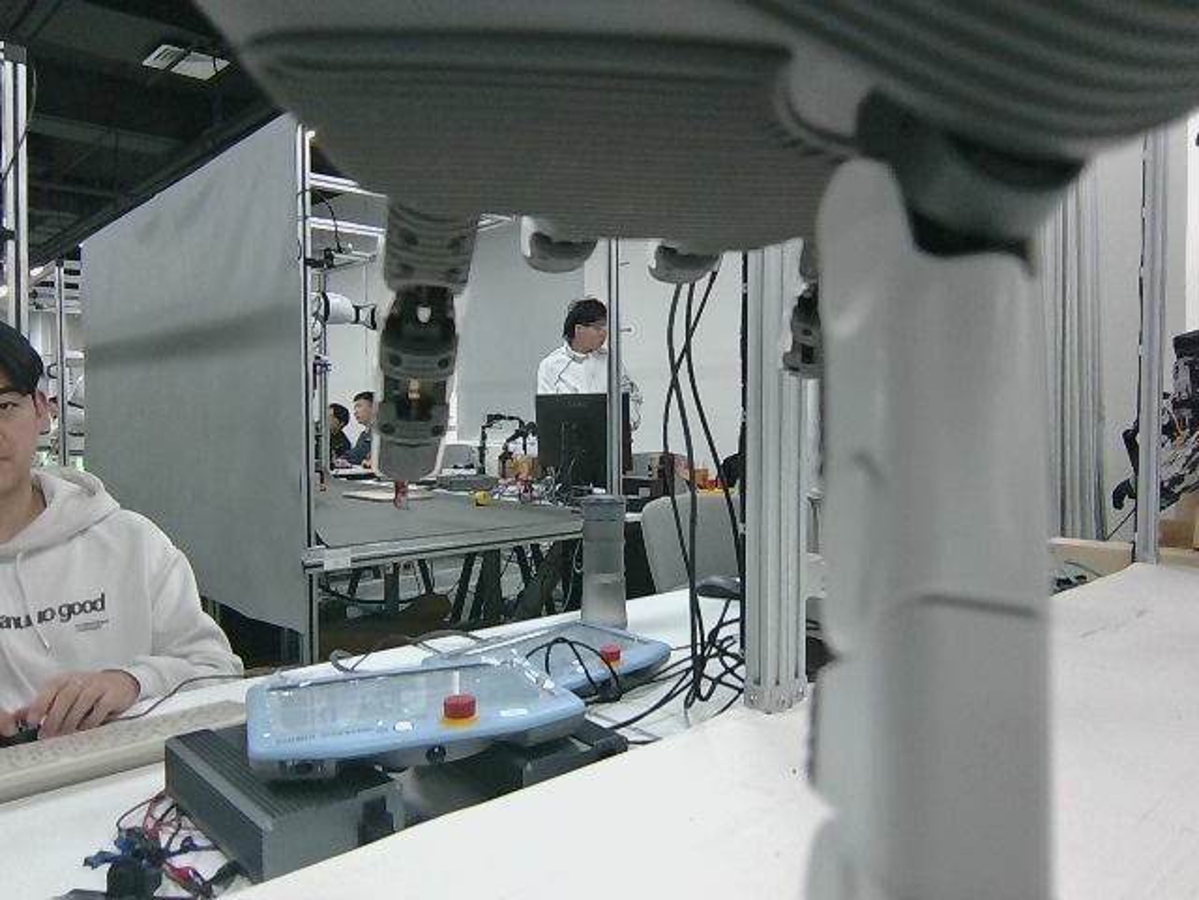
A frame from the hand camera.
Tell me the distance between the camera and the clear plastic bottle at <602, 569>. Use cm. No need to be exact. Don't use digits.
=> One hundred forty-seven centimetres
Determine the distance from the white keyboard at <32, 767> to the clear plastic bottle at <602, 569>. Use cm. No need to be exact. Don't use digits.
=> Eighty-four centimetres
